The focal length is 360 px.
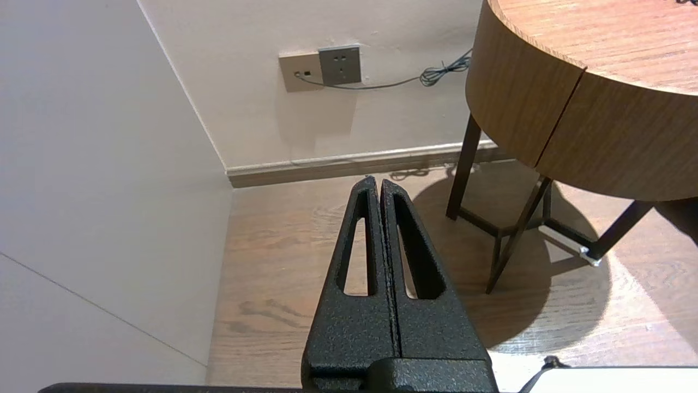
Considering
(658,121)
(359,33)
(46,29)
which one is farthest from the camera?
(359,33)

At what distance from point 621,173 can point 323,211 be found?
0.731 meters

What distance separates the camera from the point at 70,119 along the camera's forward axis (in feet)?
1.528

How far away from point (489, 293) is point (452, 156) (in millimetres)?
416

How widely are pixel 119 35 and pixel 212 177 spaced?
1.352 feet

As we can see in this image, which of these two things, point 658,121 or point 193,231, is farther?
point 193,231

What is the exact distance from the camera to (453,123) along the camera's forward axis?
969 mm

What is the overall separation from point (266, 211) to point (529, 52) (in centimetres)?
80.7

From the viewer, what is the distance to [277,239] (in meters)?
0.981

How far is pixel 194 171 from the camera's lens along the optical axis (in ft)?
2.735

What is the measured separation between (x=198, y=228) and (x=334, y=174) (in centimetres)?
43.1

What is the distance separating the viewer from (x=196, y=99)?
2.735ft

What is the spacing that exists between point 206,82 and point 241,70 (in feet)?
0.288

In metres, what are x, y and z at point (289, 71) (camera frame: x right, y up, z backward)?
(-0.136, 0.287, -0.790)

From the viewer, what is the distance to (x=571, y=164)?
438 mm

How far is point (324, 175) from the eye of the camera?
1092mm

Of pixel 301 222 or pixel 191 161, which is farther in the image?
pixel 301 222

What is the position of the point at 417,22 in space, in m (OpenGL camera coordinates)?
(0.135, 0.363, -0.722)

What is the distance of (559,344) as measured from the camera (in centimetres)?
75.6

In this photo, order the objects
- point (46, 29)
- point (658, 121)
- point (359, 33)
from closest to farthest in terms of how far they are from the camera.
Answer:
1. point (658, 121)
2. point (46, 29)
3. point (359, 33)

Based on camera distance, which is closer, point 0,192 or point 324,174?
point 0,192

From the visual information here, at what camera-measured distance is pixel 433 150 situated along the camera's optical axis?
1046mm

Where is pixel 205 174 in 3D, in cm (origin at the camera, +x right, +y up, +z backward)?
(-36.5, 6.5, -88.9)
